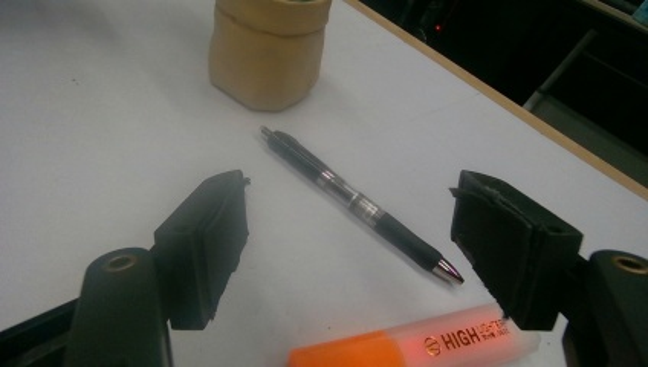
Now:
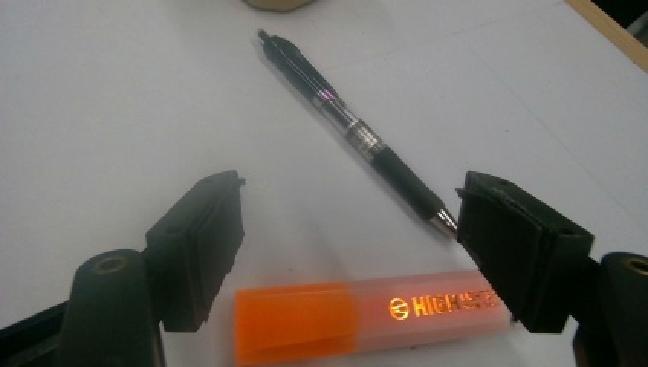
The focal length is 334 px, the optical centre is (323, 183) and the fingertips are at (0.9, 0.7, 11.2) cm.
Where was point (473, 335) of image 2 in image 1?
[494, 362]
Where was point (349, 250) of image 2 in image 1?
[373, 303]
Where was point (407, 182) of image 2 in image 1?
[407, 239]
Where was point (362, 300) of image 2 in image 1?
[401, 342]
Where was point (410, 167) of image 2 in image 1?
[405, 228]
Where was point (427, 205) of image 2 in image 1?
[427, 257]
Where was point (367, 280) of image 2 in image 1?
[399, 325]
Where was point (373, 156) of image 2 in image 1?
[375, 222]
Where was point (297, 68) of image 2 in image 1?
[300, 155]
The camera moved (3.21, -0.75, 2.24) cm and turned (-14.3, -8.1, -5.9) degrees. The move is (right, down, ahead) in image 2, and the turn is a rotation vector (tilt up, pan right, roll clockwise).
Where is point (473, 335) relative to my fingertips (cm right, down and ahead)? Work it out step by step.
Match in image 1: (494, 362)
Lens distortion: small
Without the rotation = (494, 362) rotated by (14.3, 8.1, 5.9) degrees = (521, 293)
Disparity in x = 521 − 473 = 48 px
Pixels from centre = 521 − 323 = 198 px
Depth = (focal length × move right − pixels from centre × move ahead) / disparity = (334 × 3.21 − 198 × 2.24) / 48 = (1072.14 − 443.52) / 48 = 628.62 / 48 = 13.1 cm
Right of the camera = (x − centre x) × depth / focal length = (473 − 323) × 13.1 / 334 = 5.9 cm
Down from the camera = (y − centre y) × depth / focal length = (335 − 183) × 13.1 / 334 = 6.0 cm
Offset = (right, down, depth) − fingertips = (5.9, 6.0, 13.1) − (0.9, 0.7, 11.2) = (5.0, 5.3, 1.9) cm
Would the fingertips close on that exact spot? no
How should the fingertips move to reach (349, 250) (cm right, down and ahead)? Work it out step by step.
Match in image 1: (373, 303)
Lens distortion: small
Without the rotation = (373, 303) rotated by (14.3, 8.1, 5.9) degrees = (410, 224)
Disparity in x = 410 − 349 = 61 px
Pixels from centre = 410 − 323 = 87 px
Depth = (focal length × move right − pixels from centre × move ahead) / disparity = (334 × 3.21 − 87 × 2.24) / 61 = (1072.14 − 194.88) / 61 = 877.26 / 61 = 14.4 cm
Right of the camera = (x − centre x) × depth / focal length = (349 − 323) × 14.4 / 334 = 1.1 cm
Down from the camera = (y − centre y) × depth / focal length = (250 − 183) × 14.4 / 334 = 2.9 cm
Offset = (right, down, depth) − fingertips = (1.1, 2.9, 14.4) − (0.9, 0.7, 11.2) = (0.2, 2.2, 3.2) cm
Would the fingertips close on that exact spot? no
